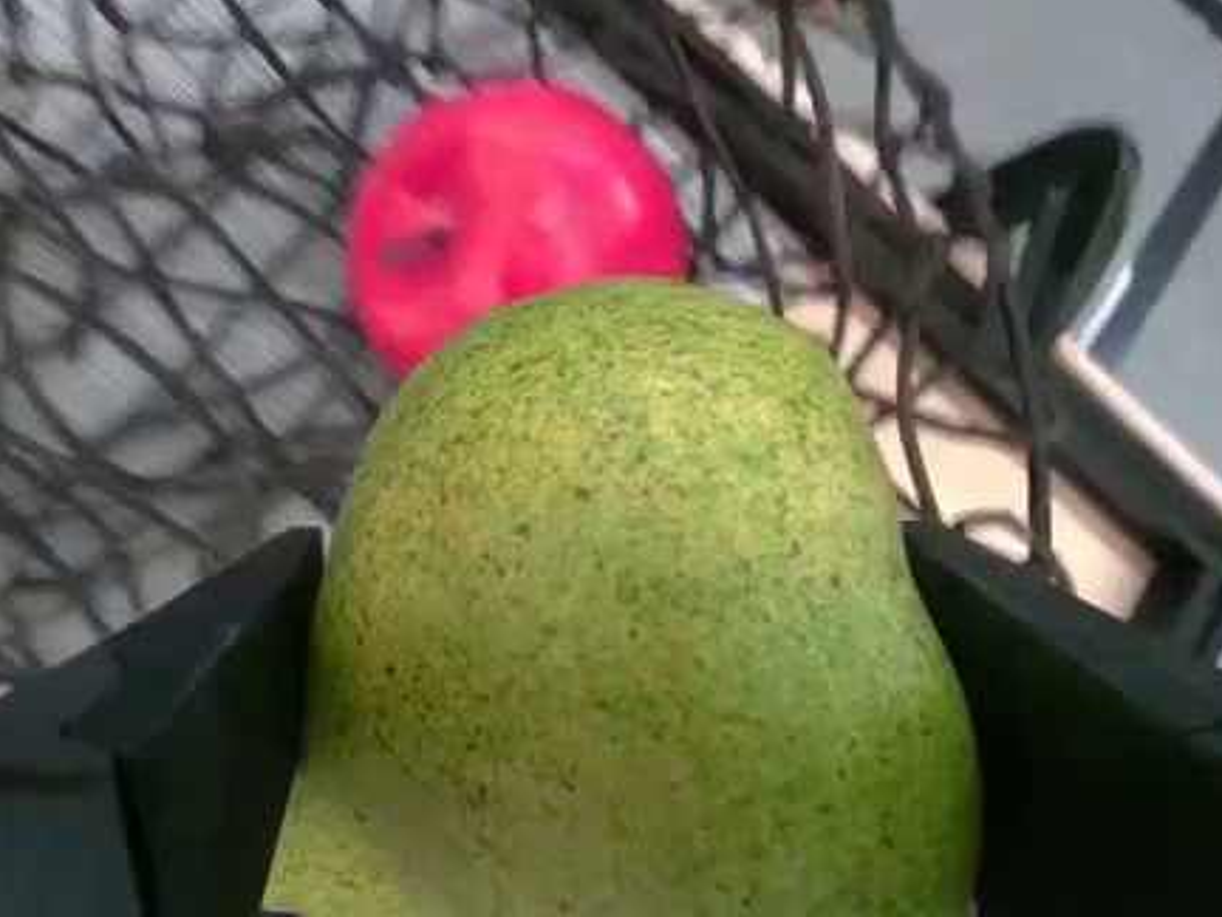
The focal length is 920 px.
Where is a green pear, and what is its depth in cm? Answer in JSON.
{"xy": [637, 714], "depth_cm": 7.5}
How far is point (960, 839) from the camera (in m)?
0.077
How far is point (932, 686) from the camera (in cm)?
7.8
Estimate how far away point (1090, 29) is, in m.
1.403
